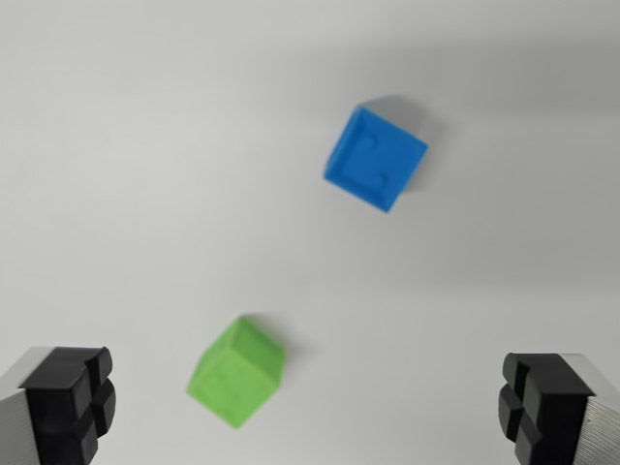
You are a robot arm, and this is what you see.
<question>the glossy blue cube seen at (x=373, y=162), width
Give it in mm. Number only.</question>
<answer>55</answer>
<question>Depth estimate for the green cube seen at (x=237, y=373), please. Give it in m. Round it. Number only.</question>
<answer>0.39</answer>
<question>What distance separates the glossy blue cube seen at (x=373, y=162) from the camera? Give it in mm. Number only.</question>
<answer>341</answer>
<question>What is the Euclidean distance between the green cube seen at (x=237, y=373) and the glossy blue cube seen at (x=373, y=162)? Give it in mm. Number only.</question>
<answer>194</answer>
